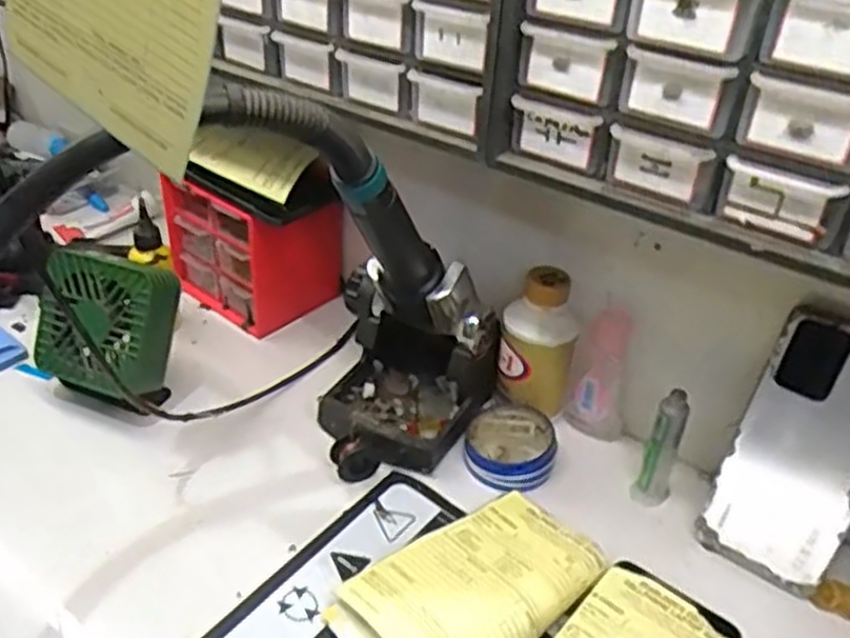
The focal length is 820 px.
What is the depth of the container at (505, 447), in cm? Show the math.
Opposite edges: (463, 447), (557, 447)
Real size ≈ 6.7 cm
Apparent size = 557 - 463 = 94 px
Depth = focal length × real size / apparent size = 820 × 6.7 / 94 = 58.4 cm
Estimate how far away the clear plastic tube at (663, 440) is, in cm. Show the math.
Opposite edges: (684, 390), (645, 505)
Real size ≈ 8.1 cm
Apparent size = √((684 - 645)² + (505 - 390)²) = 121 px
Depth = focal length × real size / apparent size = 820 × 8.1 / 121 = 54.9 cm
